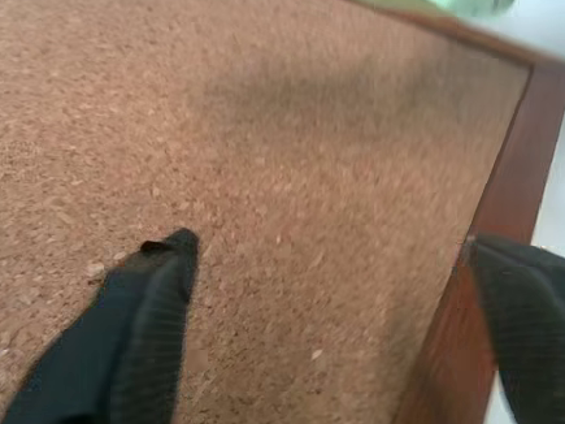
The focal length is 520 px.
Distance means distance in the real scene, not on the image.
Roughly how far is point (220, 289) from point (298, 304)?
0.065 feet

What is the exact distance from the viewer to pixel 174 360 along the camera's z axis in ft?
0.323

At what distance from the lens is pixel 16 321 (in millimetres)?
115

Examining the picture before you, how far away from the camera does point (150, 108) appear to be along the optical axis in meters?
0.174

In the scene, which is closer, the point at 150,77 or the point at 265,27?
the point at 150,77

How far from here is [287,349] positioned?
0.120m

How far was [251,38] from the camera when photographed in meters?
0.218

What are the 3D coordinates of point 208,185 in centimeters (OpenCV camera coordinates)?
(-2.2, -0.8, 15.3)

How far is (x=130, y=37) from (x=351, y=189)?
11.3 cm

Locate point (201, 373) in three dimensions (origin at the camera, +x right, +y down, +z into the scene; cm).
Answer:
(-1.8, 3.6, 11.3)

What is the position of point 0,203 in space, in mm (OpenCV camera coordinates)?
(-75, -2, 137)

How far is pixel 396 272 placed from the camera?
0.462 feet

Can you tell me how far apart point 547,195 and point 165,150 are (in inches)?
5.51

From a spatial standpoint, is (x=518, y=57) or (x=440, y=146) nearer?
(x=440, y=146)

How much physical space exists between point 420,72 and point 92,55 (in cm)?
13.4

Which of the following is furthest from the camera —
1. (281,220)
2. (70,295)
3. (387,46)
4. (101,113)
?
(387,46)

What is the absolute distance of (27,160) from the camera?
0.150m

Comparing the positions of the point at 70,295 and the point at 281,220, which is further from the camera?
the point at 281,220

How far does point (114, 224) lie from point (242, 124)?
0.060 m

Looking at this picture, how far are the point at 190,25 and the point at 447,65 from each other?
0.376 feet

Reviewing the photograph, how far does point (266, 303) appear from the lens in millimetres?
128

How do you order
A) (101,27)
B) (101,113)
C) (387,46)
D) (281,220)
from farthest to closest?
(387,46) > (101,27) > (101,113) > (281,220)

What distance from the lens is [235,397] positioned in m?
0.111
